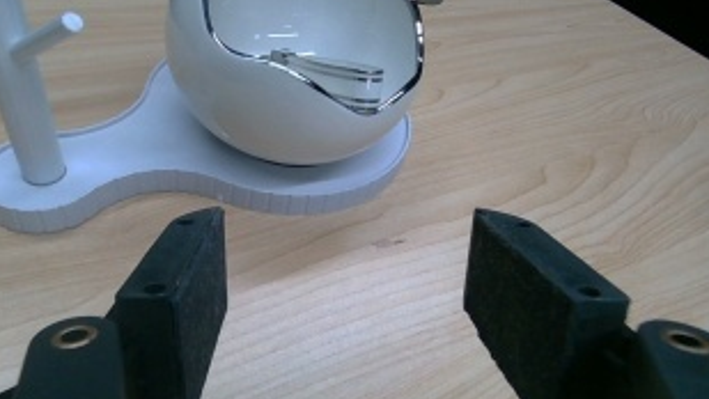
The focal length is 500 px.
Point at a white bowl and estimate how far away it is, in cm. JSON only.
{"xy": [294, 28], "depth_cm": 30.2}
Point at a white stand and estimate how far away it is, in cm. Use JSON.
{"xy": [51, 177], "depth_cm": 24.1}
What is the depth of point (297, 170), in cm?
27.8
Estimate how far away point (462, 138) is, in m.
0.35
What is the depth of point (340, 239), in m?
0.27
